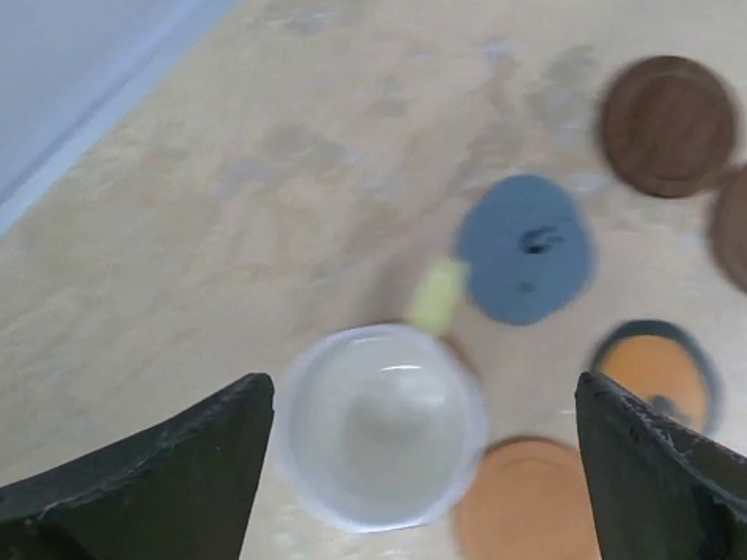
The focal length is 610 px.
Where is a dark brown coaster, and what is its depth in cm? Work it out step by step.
Pixel: (667, 129)
Edge pixels: (638, 188), (699, 65)
Size in the image = √((699 − 638)² + (188 − 65)²) = 137 px
True size ≈ 8.9 cm
Depth = focal length × true size / size in the image = 610 × 8.9 / 137 = 39.6 cm
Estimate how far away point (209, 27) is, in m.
0.383
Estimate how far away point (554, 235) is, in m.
0.372
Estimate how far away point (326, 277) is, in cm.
37.0
